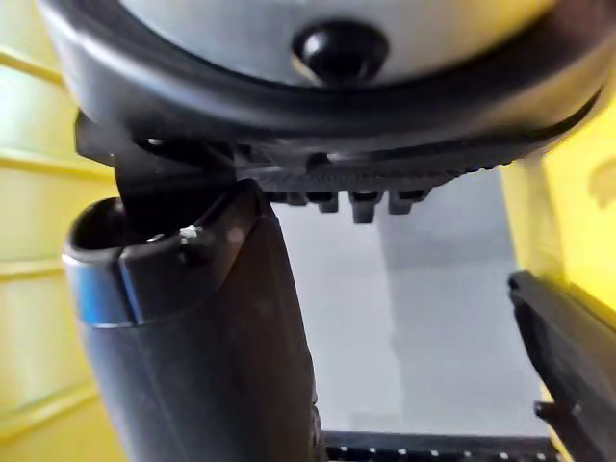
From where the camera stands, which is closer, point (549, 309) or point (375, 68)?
point (375, 68)

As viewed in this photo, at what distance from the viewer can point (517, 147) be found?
0.061 m

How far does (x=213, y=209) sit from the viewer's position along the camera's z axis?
6.2 cm

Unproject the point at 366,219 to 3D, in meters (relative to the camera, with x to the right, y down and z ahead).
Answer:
(0.022, -0.006, 0.122)

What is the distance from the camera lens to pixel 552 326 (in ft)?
0.341

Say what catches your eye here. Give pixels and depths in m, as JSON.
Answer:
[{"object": "housing", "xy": [568, 337], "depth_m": 0.099}]

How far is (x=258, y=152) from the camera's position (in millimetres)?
66

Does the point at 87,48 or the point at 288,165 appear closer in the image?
the point at 87,48

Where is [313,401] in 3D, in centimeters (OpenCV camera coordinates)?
(0.0, 5.4, 9.3)

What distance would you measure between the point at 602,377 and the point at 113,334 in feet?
0.457

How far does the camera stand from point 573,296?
101 millimetres

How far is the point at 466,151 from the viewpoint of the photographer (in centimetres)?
6.4

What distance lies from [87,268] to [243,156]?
0.123ft

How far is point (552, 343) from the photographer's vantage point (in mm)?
105

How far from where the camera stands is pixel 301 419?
8.0 cm

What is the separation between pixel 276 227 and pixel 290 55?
0.142 feet

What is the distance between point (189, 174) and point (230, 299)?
28mm

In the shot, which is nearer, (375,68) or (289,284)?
(375,68)
